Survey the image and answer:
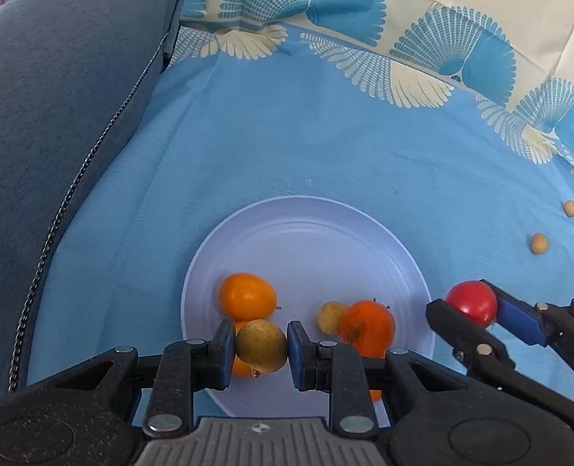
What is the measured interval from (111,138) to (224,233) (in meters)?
0.153

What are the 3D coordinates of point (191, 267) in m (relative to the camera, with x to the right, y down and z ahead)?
(-0.065, 0.023, 0.215)

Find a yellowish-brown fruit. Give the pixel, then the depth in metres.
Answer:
(261, 345), 0.127 metres

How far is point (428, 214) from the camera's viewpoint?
1.074 feet

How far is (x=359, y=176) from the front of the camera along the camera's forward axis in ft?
1.084

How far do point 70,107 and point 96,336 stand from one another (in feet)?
0.566

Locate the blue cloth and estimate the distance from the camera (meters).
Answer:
(316, 141), 0.343 meters

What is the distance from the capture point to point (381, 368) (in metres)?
0.093

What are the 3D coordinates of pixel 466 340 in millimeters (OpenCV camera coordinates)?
(84, 48, 129)

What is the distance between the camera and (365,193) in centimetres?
32.1

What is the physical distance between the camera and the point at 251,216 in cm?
25.2

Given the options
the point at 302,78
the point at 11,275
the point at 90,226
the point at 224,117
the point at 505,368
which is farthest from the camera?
the point at 302,78

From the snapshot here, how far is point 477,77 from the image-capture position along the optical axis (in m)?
0.474

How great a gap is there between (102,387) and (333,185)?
0.280 m

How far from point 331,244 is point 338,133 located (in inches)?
6.03

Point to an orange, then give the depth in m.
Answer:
(247, 296), 0.209 m

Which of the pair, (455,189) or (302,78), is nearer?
(455,189)

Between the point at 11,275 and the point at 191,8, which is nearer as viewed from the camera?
the point at 11,275

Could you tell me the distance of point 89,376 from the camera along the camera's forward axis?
0.237 feet

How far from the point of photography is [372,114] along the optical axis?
0.393 meters

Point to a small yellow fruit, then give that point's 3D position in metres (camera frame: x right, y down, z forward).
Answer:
(330, 317), at (0.031, 0.059, 0.223)

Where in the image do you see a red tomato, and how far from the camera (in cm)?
(472,304), 14.3 cm

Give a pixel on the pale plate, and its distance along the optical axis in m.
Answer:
(307,228), 0.269 m
